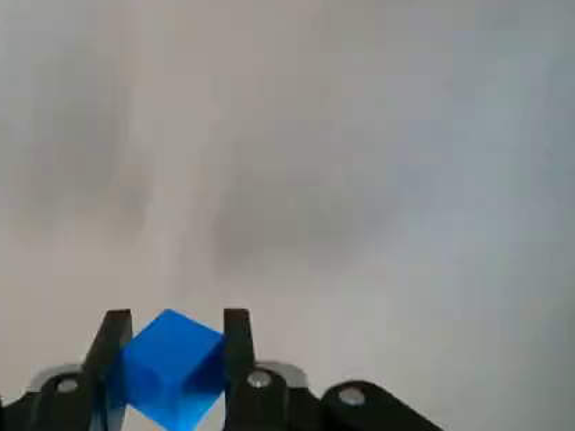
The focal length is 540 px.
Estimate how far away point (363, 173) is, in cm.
19.5
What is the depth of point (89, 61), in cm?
17.8
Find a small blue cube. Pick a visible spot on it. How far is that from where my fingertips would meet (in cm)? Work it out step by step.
Where the fingertips would meet: pixel (180, 332), depth ≈ 15.6 cm
Small blue cube: pixel (172, 360), depth ≈ 13.1 cm
Forward = object depth - fingertip depth = 13.1 - 15.6 = -2.5 cm
Right of the fingertips ≈ -0.1 cm
Down from the fingertips ≈ -0.2 cm
Straight-line distance = sqrt(forward^2 + right^2 + down^2) = sqrt((-2.5)^2 + (-0.1)^2 + (-0.2)^2) = 2.5 cm
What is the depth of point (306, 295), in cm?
21.1
